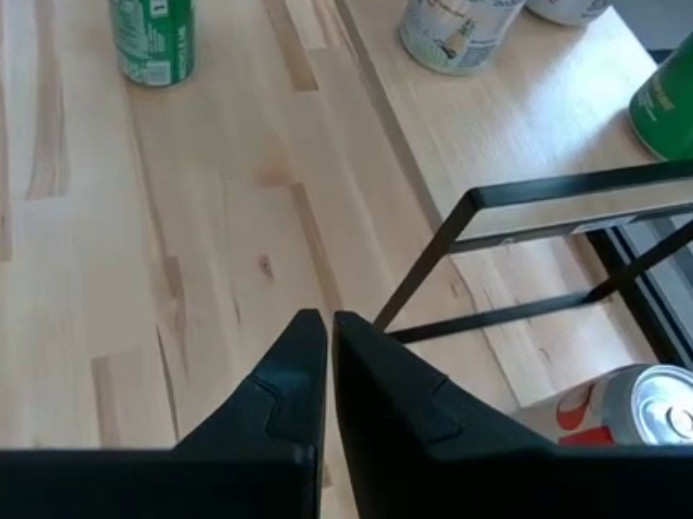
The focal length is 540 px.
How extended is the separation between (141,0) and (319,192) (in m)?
0.191

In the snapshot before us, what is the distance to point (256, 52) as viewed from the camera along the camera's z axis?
0.491 m

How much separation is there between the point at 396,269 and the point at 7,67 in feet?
1.184

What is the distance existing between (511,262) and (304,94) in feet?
0.749

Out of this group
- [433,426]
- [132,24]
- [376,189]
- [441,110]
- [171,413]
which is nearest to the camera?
[433,426]

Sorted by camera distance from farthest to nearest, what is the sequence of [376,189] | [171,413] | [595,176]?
[376,189] > [171,413] > [595,176]

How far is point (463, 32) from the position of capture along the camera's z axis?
0.285 metres

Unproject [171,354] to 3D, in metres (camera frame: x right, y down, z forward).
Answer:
(-0.115, 0.062, 0.347)

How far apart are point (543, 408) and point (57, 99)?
42.1cm

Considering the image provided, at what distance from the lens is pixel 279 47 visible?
0.502m

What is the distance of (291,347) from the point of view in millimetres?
85

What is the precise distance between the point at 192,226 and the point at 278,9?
0.866ft

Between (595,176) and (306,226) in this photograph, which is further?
(306,226)

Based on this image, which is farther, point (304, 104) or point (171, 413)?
point (304, 104)

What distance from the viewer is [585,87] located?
1.108ft

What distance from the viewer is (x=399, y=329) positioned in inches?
15.65

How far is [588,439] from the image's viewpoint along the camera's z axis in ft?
0.946

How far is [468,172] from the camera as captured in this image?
0.931 feet

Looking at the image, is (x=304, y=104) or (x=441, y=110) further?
(x=304, y=104)

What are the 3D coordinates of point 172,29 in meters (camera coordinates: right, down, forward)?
(-0.131, -0.173, 0.391)

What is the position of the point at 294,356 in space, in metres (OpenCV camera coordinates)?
(-0.008, 0.015, 0.082)

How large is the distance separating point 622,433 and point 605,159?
0.143 meters

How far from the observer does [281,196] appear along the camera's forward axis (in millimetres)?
425
